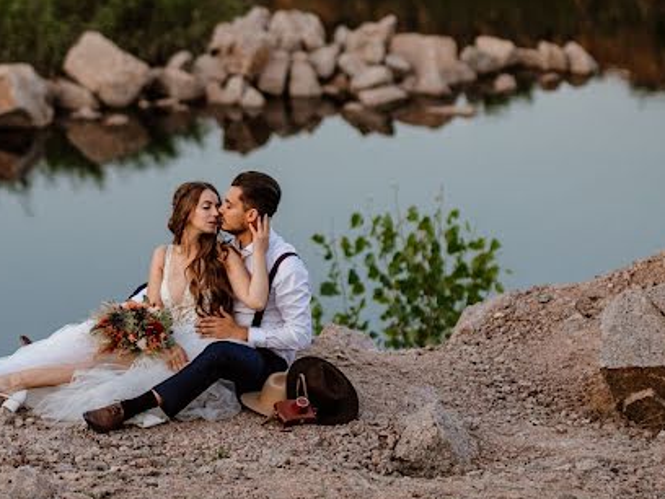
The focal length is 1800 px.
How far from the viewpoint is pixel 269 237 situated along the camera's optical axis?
9138mm

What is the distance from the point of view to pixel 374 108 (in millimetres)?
18930

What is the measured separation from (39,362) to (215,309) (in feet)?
3.02

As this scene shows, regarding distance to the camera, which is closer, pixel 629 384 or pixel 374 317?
pixel 629 384

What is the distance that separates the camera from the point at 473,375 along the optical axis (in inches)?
392

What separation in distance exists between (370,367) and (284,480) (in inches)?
77.7

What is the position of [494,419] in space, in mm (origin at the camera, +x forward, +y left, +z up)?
(9353, -832, -874)

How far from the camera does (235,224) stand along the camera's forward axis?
9.02 meters

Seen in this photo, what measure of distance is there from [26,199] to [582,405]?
7807 mm

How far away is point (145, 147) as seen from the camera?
1761cm

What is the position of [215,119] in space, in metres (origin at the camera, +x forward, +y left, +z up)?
(18.51, 1.20, 1.33)

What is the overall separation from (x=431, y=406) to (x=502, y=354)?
1833 millimetres

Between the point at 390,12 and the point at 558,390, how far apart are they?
1297 centimetres

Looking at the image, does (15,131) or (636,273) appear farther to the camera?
(15,131)

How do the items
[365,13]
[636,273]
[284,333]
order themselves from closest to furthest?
[284,333] → [636,273] → [365,13]

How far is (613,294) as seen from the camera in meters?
10.8

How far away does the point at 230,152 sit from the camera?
17.5 metres

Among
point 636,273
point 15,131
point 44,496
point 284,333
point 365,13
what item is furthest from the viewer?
point 365,13

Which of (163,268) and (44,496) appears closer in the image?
(44,496)

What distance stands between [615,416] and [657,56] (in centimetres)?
1209

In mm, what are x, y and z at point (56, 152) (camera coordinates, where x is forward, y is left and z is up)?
(17511, 2699, 947)

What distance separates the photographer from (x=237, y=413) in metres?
8.87

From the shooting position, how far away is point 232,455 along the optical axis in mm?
8315
